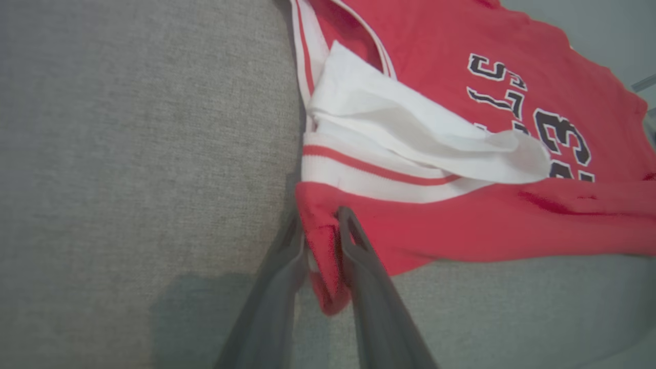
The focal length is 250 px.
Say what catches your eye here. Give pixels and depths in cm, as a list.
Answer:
- gray cushion (128, 154): 9.7 cm

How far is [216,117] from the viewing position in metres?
0.113

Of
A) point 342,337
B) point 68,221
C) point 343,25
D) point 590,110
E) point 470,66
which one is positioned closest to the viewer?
point 68,221

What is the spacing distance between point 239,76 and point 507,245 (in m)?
0.188

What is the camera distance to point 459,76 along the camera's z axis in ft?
0.597

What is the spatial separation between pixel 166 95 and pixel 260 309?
10.1 centimetres

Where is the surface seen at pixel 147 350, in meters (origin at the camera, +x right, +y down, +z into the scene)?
(-0.065, 0.057, 0.087)

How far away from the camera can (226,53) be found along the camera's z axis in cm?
12.2

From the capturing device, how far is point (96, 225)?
0.088 metres

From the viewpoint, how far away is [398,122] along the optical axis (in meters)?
0.123

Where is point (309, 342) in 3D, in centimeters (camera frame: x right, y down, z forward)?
(-0.8, 6.4, 10.8)

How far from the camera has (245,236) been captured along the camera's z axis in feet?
0.351

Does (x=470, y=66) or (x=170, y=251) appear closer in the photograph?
(x=170, y=251)

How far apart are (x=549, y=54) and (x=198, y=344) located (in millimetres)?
381

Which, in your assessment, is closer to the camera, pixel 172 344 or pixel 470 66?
pixel 172 344

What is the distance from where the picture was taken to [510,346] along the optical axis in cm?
15.2

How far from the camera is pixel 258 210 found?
0.365ft

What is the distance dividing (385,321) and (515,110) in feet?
0.709
